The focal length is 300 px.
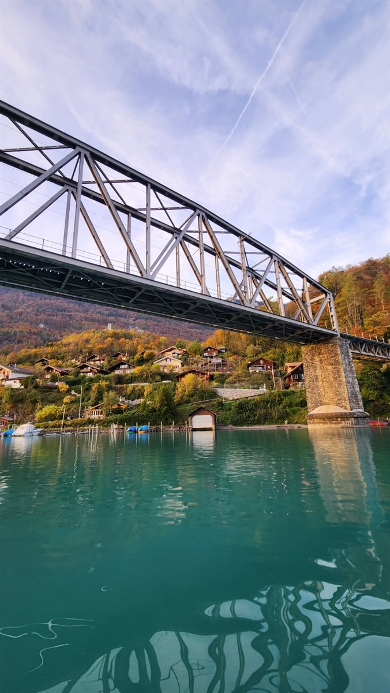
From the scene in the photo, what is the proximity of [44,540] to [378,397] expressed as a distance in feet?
140

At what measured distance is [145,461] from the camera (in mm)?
12969

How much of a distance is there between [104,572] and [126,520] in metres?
1.92

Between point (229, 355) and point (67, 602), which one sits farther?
point (229, 355)

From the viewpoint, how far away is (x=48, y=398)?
179ft

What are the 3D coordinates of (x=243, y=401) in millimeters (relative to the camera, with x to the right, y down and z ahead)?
(6905, 7804, 42000)

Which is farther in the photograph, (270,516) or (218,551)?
(270,516)

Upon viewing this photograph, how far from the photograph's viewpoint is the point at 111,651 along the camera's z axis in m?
2.13

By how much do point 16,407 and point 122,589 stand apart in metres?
58.7

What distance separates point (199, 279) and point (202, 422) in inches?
904

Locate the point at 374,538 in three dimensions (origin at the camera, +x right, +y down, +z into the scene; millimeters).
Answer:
(2435, 2608, 4031)

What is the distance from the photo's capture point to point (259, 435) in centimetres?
2592

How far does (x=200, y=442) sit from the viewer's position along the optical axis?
23.0 metres

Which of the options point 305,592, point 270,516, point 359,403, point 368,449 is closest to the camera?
point 305,592

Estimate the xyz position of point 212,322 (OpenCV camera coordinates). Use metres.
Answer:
(1.53, -2.08, 25.80)

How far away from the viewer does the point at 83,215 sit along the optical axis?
52.6 feet

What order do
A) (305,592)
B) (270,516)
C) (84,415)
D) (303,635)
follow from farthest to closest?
(84,415) → (270,516) → (305,592) → (303,635)

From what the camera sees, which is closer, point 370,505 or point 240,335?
point 370,505

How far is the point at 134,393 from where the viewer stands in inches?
2080

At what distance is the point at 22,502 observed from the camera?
679 centimetres

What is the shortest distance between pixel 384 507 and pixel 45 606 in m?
5.56

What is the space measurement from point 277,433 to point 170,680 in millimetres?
27032

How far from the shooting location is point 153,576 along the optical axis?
3303 mm
